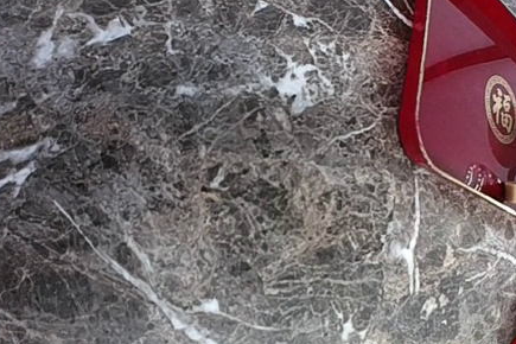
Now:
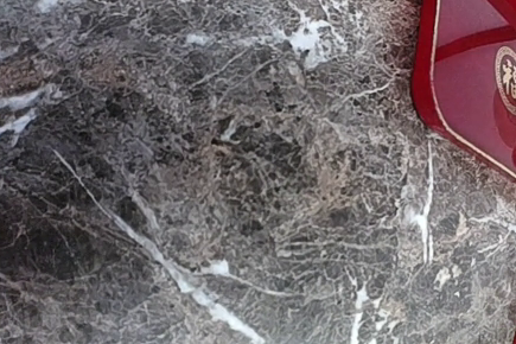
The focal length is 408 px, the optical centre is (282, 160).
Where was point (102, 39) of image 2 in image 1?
[95, 93]
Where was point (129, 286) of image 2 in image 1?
[126, 324]
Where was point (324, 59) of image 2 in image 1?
[310, 104]
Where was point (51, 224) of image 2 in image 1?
[53, 269]
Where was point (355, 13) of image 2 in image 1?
[342, 55]
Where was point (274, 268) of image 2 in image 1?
[262, 305]
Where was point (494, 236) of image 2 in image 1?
[482, 264]
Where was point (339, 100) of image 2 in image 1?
[325, 142]
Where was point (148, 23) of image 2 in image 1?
[139, 76]
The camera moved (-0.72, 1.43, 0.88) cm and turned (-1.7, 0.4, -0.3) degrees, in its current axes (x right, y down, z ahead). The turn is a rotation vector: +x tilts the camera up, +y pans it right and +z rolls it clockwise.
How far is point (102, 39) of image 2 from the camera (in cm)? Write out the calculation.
Match in image 1: (95, 93)
Lens distortion: too large to triangulate
Estimated depth ≈ 14.0 cm
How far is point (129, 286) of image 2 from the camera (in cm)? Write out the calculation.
Match in image 1: (126, 324)
Lens distortion: too large to triangulate
Estimated depth ≈ 14.1 cm
